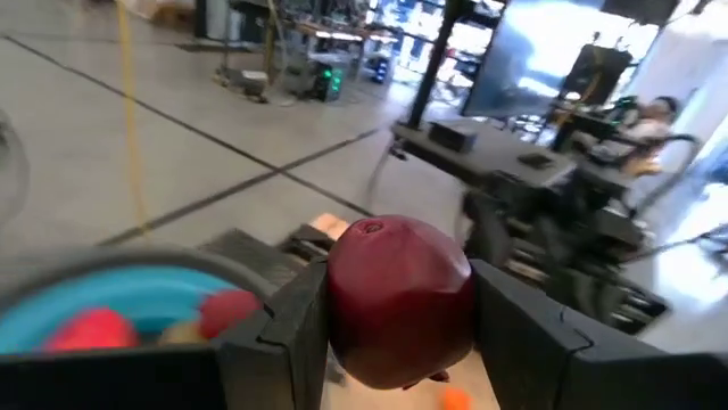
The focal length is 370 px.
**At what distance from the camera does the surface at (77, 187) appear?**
Depth: 204.9 centimeters.

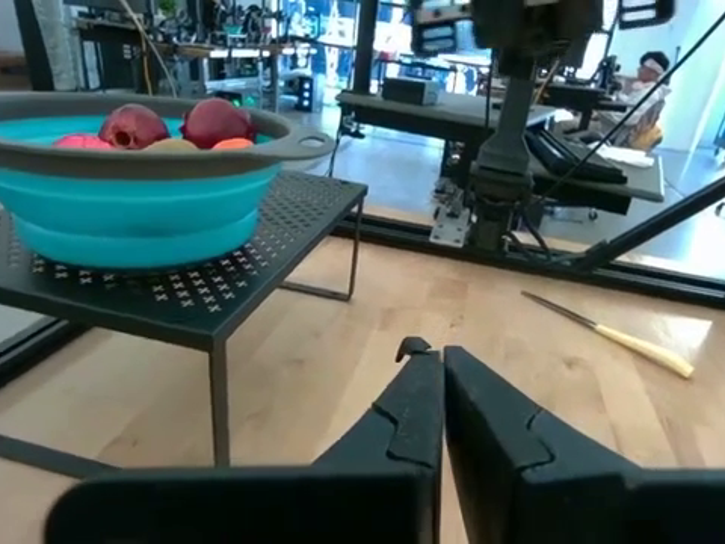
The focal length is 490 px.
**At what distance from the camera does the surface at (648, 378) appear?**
Depth: 47.9 centimeters.

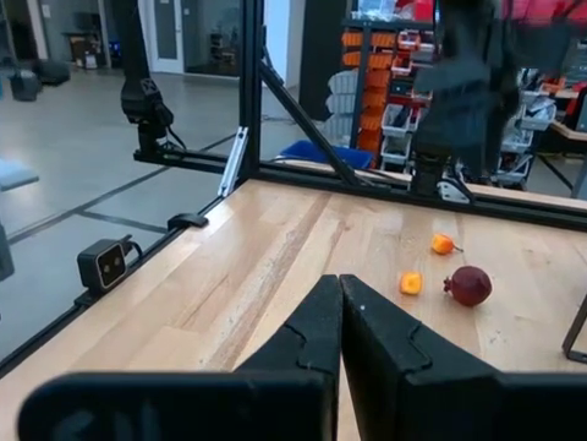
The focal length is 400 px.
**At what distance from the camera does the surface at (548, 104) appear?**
Depth: 206.7 centimeters.

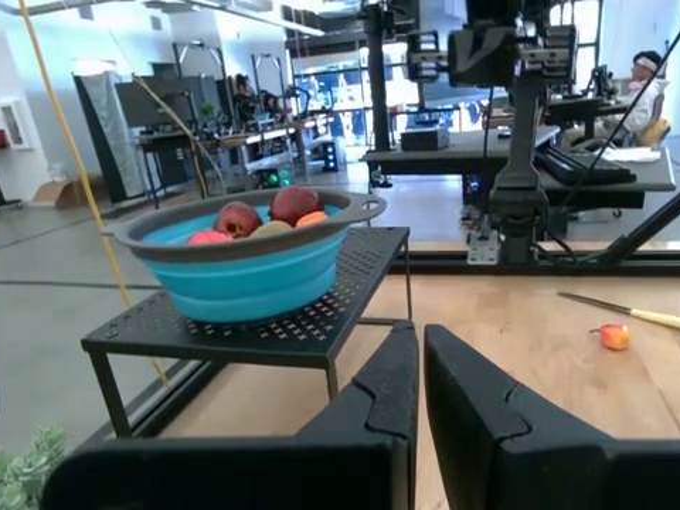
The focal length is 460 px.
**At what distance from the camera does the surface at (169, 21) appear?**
Depth: 533.2 centimeters.

